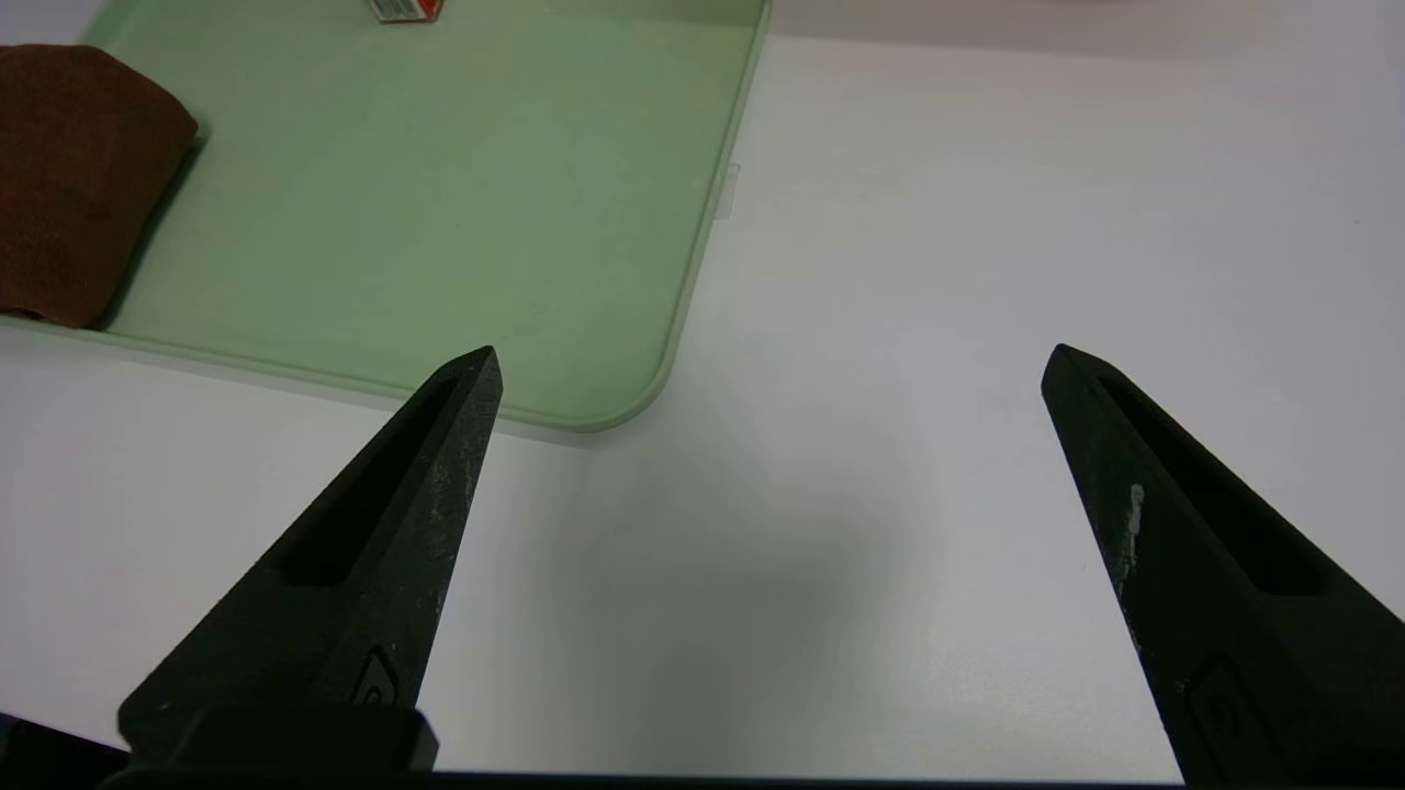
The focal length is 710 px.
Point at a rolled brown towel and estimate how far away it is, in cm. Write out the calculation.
Position in the image: (77, 177)
Opposite edges: (101, 51), (101, 327)
Size in pixels = 327 − 51 = 276 px
Physical size ≈ 12.4 cm
Distance = focal length × physical size ÷ size in pixels = 710 × 12.4 ÷ 276 = 31.9 cm
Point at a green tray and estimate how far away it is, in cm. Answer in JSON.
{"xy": [461, 198], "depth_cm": 32.5}
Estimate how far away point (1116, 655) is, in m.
0.22
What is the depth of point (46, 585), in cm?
27.6
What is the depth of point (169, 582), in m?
0.27
